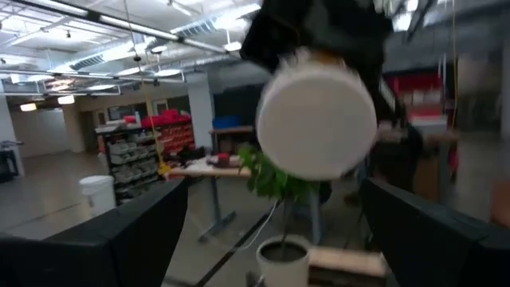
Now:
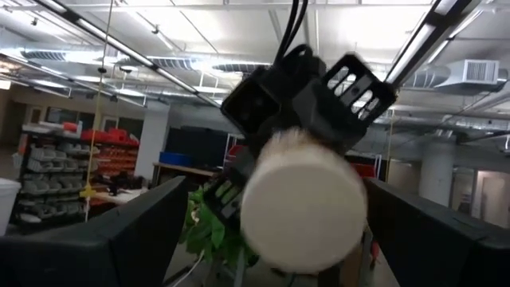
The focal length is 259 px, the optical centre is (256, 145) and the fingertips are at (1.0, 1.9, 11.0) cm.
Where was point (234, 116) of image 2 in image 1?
[257, 57]
